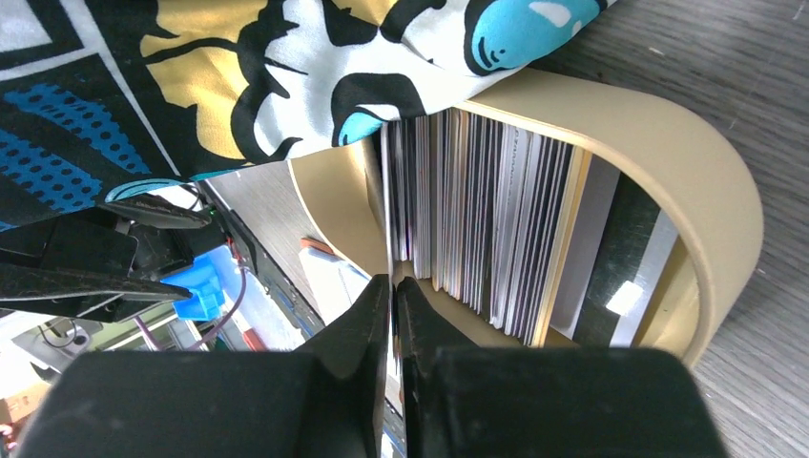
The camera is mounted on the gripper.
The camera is twelve centimetres above the tabletop.
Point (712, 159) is two centimetres above the tabletop.
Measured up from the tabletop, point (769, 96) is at zero centimetres.
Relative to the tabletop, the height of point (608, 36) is zero centimetres.
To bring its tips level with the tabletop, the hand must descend six centimetres.
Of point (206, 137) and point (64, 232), point (206, 137) is lower.
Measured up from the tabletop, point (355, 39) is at six centimetres.
